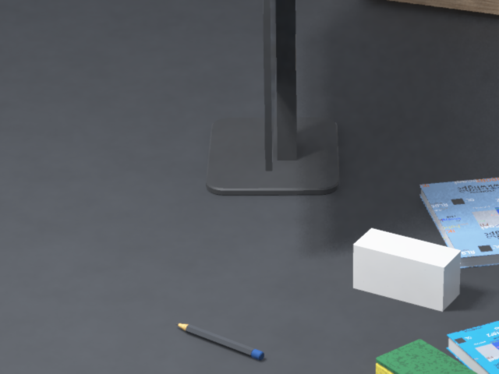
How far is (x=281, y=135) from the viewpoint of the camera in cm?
254.0

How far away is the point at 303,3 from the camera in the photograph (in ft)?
10.128

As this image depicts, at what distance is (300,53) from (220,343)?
841 millimetres

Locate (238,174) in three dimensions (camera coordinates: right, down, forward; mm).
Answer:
(-13, -15, 2521)

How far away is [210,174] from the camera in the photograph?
8.275 feet

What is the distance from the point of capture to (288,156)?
2.553 m

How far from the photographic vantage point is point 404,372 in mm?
2061

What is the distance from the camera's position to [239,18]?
9.958 feet

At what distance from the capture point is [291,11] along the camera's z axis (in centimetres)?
246.4

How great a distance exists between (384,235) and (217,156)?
0.376 metres

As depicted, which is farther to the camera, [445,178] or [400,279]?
[445,178]

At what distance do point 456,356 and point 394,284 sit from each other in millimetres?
143

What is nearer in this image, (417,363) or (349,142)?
(417,363)

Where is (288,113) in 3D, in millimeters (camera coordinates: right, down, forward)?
(50, -94, 2526)

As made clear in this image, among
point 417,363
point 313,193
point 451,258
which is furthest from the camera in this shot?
point 313,193

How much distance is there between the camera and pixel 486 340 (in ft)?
6.983

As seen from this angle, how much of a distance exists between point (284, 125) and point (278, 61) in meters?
0.088
